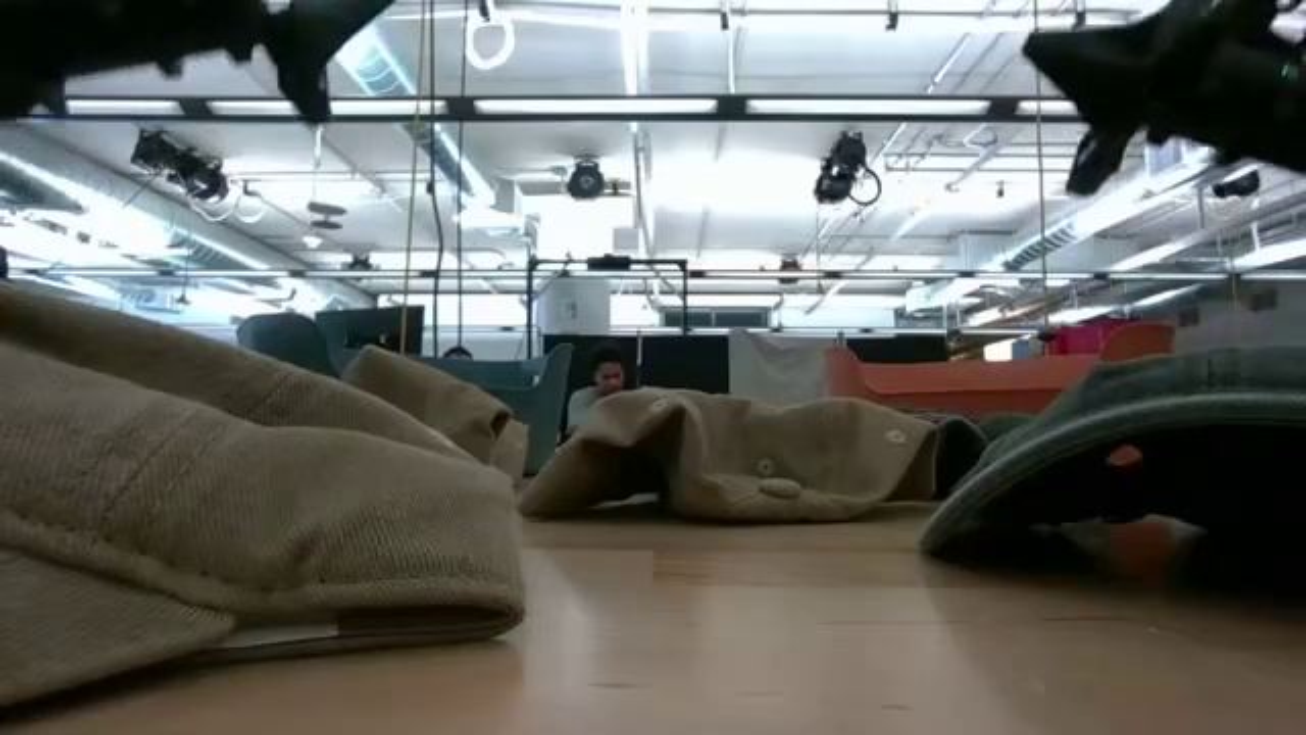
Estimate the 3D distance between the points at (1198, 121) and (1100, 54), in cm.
7.2
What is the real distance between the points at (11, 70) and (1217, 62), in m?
0.681
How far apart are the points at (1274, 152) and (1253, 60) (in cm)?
5.7
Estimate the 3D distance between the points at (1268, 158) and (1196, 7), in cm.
11.0
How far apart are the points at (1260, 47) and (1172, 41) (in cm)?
6.2
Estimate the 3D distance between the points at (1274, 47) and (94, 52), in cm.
69.2
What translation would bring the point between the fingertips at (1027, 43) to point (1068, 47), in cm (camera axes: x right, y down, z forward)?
1.5, 1.2, -1.9
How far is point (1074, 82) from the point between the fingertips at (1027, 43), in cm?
4.0
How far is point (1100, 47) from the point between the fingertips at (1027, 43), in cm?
4.3
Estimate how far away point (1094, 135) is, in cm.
44.4
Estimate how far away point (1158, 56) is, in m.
0.384
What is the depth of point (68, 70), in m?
0.385
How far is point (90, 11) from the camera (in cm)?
36.3
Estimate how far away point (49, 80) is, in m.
0.384
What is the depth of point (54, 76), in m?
0.388
